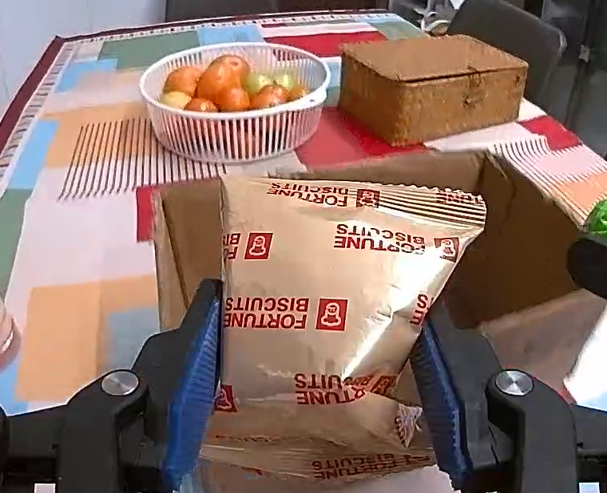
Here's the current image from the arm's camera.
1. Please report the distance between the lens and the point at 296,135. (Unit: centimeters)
60.0
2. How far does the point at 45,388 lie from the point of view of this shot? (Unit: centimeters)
34.3
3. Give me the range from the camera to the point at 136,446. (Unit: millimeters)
72
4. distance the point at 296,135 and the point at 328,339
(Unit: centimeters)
52.4
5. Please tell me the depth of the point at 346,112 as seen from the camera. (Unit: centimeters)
70.2
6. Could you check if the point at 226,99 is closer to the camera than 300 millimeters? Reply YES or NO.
NO
